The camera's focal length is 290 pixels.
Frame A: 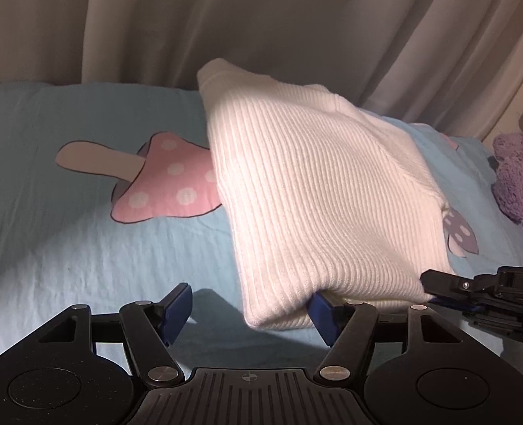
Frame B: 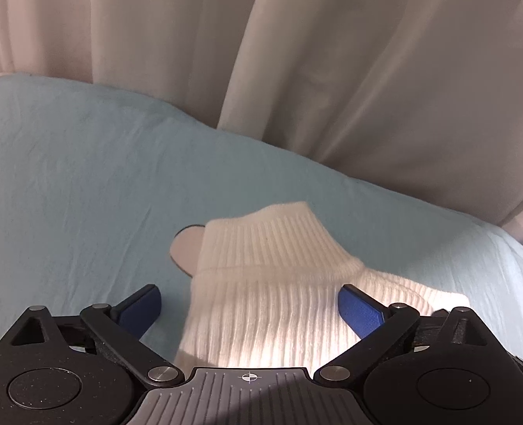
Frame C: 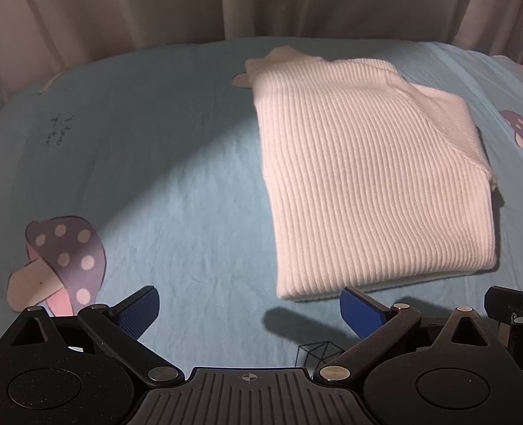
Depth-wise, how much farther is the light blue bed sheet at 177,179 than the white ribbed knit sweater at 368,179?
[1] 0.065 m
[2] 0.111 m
[1]
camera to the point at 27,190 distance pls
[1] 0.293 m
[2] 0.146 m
[1]
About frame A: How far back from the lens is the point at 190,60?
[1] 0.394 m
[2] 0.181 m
[1]
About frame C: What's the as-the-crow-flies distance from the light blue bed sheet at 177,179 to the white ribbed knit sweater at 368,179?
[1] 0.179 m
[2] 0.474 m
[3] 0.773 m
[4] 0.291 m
[1]
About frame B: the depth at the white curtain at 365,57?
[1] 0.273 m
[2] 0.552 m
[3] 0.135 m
[1]
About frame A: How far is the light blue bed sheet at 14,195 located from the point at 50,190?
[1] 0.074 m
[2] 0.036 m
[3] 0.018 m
[2]
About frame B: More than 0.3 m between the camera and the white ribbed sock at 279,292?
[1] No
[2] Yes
[1]
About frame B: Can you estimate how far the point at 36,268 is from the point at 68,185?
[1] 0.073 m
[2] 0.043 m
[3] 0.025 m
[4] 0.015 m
[1]
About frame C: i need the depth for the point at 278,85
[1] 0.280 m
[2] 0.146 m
[1]
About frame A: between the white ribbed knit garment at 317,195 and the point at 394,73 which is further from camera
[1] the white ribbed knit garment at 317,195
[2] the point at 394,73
[2]
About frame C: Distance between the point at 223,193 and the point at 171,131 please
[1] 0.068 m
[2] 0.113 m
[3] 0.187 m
[2]
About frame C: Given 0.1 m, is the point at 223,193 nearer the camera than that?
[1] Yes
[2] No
[2]
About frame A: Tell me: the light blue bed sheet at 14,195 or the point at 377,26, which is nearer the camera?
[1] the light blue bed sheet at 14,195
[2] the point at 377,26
[1]
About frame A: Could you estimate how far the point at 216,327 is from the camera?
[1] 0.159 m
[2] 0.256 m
[1]
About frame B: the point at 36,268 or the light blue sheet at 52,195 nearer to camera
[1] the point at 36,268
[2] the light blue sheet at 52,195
[1]
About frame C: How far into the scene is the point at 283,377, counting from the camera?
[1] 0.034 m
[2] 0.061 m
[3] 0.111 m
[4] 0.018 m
[2]
